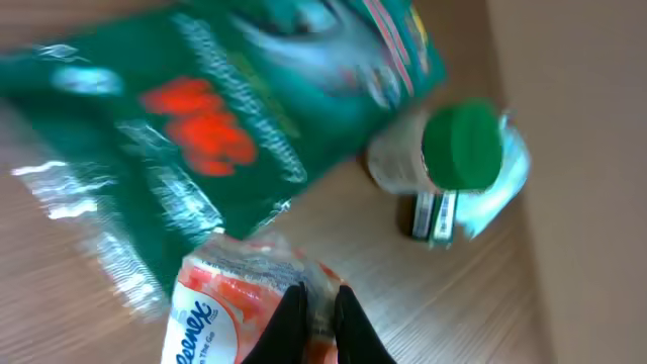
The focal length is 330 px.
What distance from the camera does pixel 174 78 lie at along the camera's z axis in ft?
0.618

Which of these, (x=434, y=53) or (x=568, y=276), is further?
(x=568, y=276)

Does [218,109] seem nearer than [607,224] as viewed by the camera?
Yes

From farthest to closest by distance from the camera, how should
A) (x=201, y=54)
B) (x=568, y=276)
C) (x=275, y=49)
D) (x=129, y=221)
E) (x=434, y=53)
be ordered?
(x=568, y=276)
(x=434, y=53)
(x=275, y=49)
(x=201, y=54)
(x=129, y=221)

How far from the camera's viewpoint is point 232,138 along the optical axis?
20.0 centimetres

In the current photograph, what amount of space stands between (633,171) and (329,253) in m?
0.366

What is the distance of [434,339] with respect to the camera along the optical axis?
34.0 centimetres

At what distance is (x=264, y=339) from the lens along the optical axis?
6.3cm

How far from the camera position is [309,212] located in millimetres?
254

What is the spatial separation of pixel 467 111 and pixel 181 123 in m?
0.186

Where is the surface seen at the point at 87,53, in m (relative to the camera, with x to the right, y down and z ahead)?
(-0.121, -0.066, 0.168)

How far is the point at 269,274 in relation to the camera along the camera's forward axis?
0.104 meters

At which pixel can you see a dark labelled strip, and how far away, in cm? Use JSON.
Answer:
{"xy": [435, 214], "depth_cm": 29.3}

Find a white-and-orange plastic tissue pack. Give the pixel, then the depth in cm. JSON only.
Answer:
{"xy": [227, 302], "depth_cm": 10.4}

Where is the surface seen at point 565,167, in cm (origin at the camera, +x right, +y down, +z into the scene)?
(31.3, -1.7, 41.5)

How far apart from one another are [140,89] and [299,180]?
107mm

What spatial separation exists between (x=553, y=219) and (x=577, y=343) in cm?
16.9

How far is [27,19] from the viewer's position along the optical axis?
160 mm

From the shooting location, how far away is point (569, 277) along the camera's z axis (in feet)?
1.417

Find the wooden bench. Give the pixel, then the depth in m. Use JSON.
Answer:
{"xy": [445, 288], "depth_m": 0.353}

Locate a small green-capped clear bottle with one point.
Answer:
(460,147)
